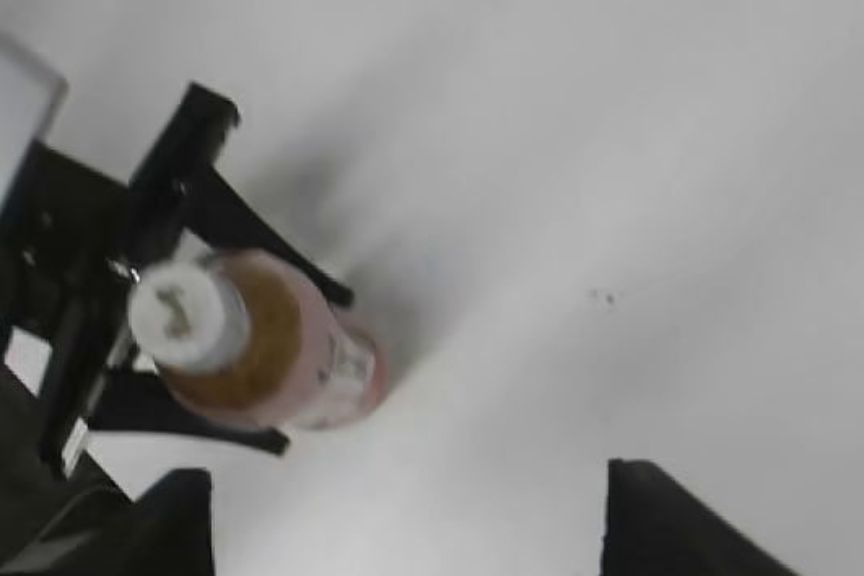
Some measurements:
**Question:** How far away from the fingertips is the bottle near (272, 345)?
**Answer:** The gap is 15.3 centimetres.

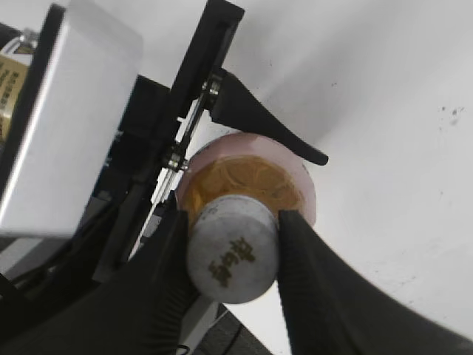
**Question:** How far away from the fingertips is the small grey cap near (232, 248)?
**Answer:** The gap is 1.6 centimetres.

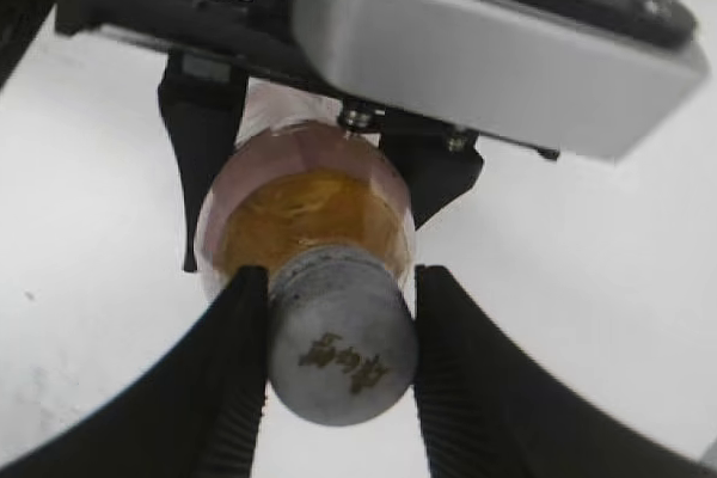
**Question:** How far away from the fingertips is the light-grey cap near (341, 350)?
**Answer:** The gap is 1.6 centimetres.

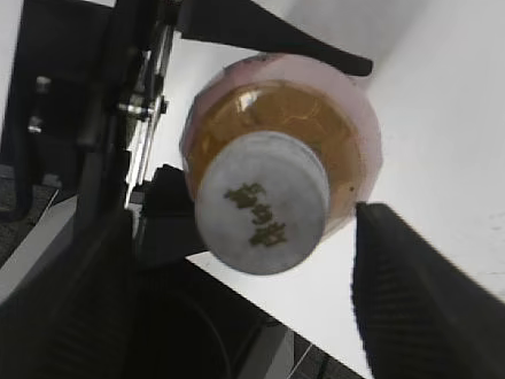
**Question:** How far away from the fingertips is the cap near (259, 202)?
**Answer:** The gap is 1.1 centimetres.

